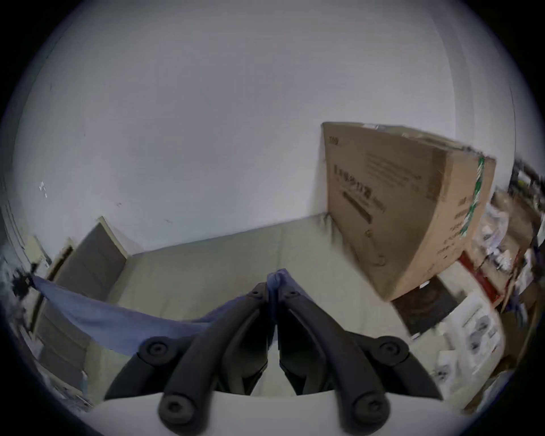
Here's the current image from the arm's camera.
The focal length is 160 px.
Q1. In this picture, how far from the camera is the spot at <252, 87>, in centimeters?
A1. 53.8 cm

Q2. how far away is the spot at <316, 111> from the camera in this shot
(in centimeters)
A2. 62.3 cm

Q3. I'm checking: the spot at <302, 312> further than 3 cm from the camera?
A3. Yes

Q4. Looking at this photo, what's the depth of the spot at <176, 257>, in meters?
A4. 0.812 m

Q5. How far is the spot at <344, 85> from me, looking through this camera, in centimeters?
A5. 54.4 cm

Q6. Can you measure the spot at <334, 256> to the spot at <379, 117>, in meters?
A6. 0.781 m

